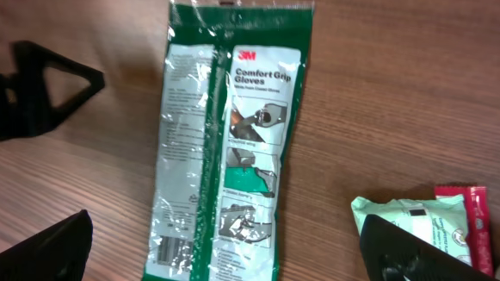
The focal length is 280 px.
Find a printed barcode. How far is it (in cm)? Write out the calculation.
Position in the image: (174, 254)
Opposite edges: (157, 249), (191, 256)
Apparent size = √((191 - 157)² + (256 - 249)²) = 35 px
Actual size ≈ 3.7 cm
Depth = focal length × actual size / apparent size = 280 × 3.7 / 35 = 29.6 cm
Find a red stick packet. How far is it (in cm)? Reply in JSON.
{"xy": [478, 239], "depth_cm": 21.0}
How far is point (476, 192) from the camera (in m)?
0.215
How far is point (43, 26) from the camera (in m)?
0.341
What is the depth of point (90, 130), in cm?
32.5
